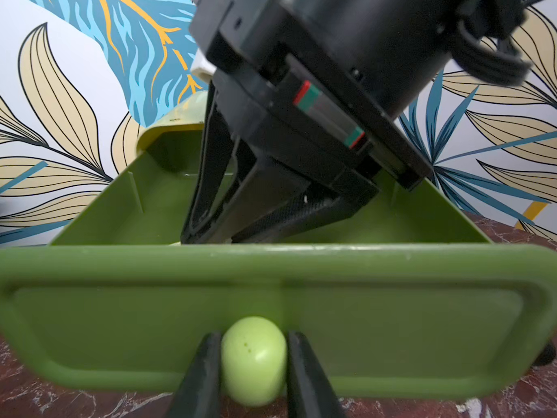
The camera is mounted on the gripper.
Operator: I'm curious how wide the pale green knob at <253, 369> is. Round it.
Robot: ~2 cm
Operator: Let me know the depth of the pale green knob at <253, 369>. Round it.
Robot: ~8 cm
